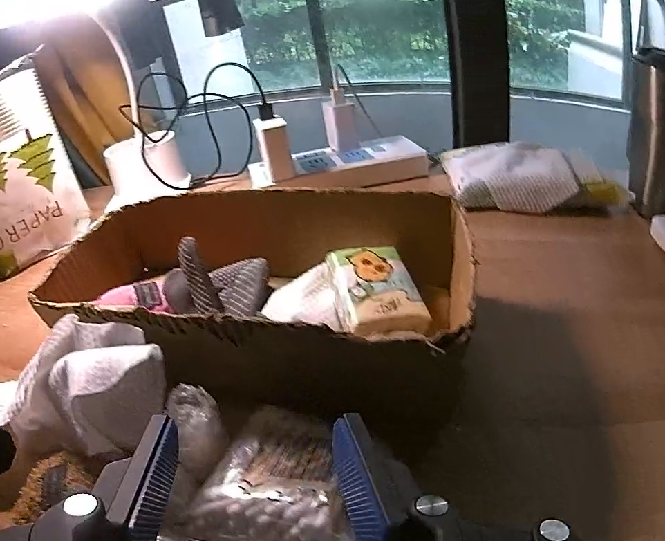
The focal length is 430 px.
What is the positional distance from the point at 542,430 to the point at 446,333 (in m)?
0.094

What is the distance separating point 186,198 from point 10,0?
0.261 m

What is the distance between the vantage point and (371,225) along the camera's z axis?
0.283 metres

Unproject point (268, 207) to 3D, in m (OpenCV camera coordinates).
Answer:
(-0.044, -0.045, 0.296)

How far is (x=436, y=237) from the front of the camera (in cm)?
27.4

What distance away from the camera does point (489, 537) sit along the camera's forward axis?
7.2cm

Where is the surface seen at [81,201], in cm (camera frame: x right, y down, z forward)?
(-27.9, -8.5, 41.7)

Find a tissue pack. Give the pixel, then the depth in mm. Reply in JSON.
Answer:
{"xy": [383, 292], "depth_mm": 242}

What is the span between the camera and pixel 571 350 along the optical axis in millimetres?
235

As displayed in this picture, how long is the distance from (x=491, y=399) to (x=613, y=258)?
19.5cm

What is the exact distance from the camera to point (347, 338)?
172 mm

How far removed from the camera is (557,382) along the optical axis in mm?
217

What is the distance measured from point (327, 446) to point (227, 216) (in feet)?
0.642

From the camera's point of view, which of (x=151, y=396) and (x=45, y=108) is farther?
(x=45, y=108)

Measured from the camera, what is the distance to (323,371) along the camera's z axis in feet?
0.620

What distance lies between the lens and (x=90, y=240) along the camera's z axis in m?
0.284

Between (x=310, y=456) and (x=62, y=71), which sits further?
(x=62, y=71)
